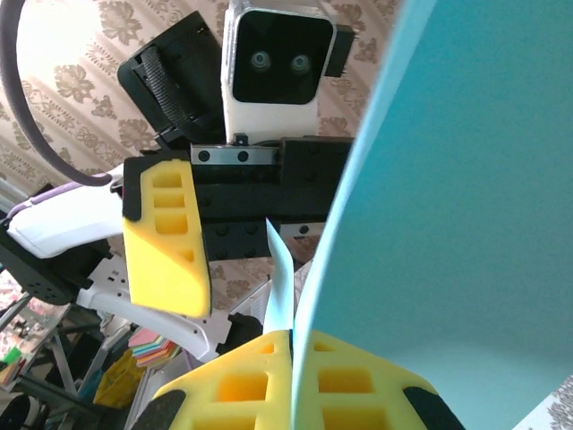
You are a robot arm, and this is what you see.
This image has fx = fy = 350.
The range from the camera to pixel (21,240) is 36.8cm.
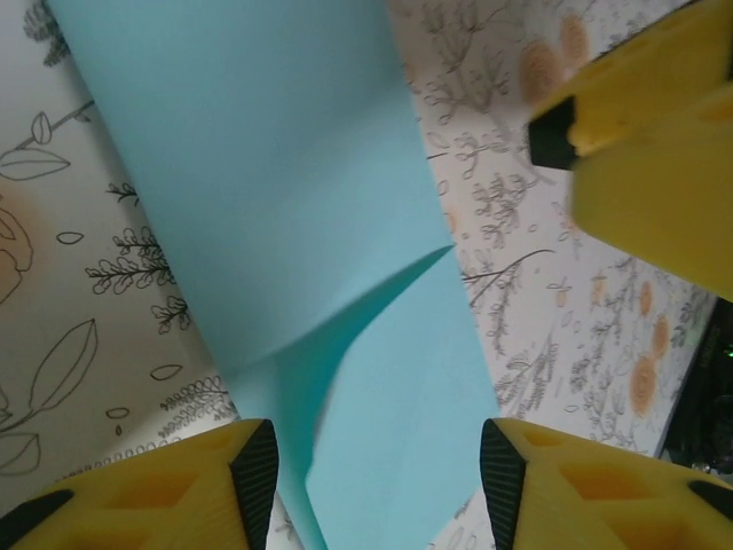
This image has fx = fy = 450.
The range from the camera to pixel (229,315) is 11.7cm.
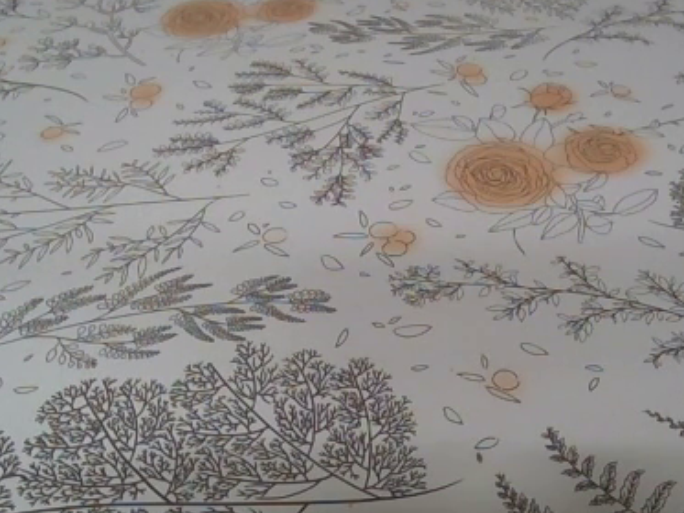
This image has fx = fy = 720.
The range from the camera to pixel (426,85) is 31.0cm.
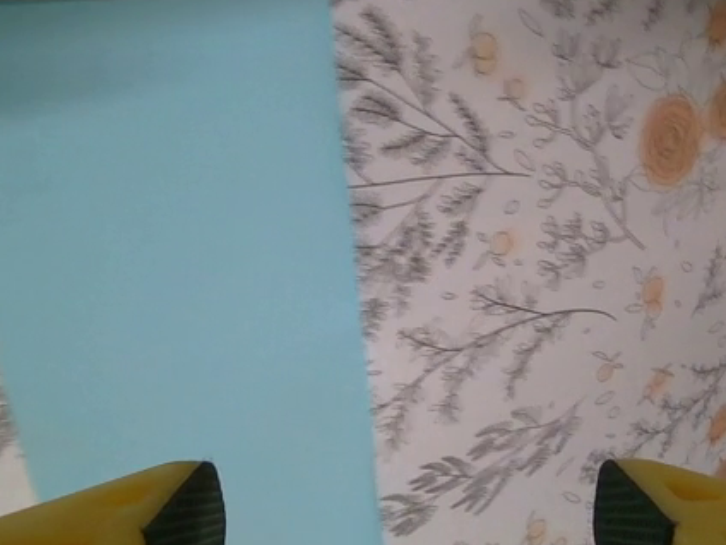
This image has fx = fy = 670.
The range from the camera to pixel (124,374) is 18.7cm.
